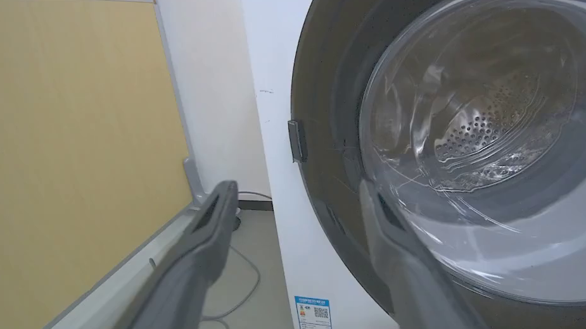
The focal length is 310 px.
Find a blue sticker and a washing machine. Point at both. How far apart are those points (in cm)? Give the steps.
Blue sticker: pixel (314, 317), depth ≈ 61.7 cm
Washing machine: pixel (275, 78), depth ≈ 43.1 cm
Difference in the image plane ≈ 42.6 cm
Depth difference = 61.7 - 43.1 = 18.6 cm
Straight-line distance = sqrt(difference in the image plane^2 + depth difference^2) = sqrt(42.6^2 + 18.6^2) = 46.5 cm
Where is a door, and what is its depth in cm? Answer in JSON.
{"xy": [536, 140], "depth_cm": 41.5}
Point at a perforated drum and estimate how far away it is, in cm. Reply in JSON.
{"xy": [491, 115], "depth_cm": 42.1}
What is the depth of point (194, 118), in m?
1.12
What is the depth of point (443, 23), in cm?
36.0
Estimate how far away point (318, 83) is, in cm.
39.7
